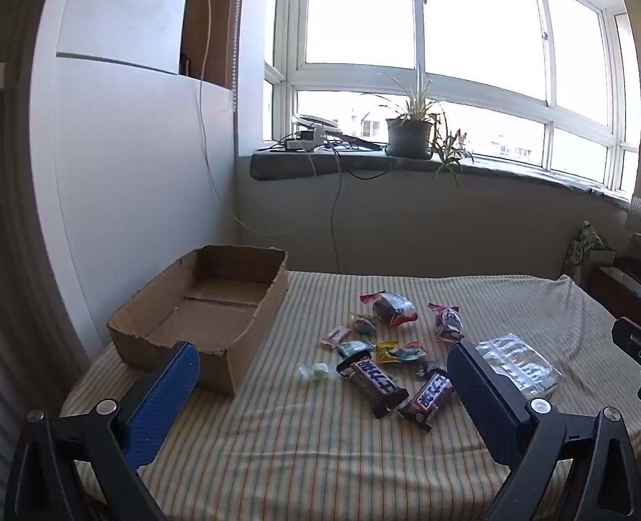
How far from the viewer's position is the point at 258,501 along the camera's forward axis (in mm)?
169

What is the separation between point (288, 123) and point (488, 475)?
1543 mm

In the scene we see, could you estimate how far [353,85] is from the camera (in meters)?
1.324

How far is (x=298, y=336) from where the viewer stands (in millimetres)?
374

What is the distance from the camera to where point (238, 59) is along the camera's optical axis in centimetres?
68.2

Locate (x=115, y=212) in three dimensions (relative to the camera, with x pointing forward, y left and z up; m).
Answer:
(0.347, 0.294, 0.068)

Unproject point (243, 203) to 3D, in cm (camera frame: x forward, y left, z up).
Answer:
(84.9, 23.0, 17.0)

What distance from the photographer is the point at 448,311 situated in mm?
371

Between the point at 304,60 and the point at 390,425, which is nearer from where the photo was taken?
the point at 390,425

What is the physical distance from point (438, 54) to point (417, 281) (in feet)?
4.707

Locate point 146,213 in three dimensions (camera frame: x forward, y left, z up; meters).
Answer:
(0.428, 0.290, 0.077)

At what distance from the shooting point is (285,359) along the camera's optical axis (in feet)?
1.094

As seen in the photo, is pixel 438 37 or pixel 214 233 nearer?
pixel 214 233

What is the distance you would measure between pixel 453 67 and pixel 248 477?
1806 millimetres

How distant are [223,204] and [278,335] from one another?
0.502 m

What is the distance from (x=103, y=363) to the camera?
0.929ft

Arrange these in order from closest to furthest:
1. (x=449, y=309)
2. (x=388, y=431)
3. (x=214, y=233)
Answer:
(x=388, y=431) < (x=449, y=309) < (x=214, y=233)

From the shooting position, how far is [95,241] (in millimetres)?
309

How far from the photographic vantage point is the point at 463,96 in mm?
1292

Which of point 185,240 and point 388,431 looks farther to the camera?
point 185,240

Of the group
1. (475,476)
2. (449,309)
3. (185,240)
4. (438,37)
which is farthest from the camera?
(438,37)

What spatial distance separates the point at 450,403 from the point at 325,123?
1.282m

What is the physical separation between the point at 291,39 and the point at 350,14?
35.5 centimetres
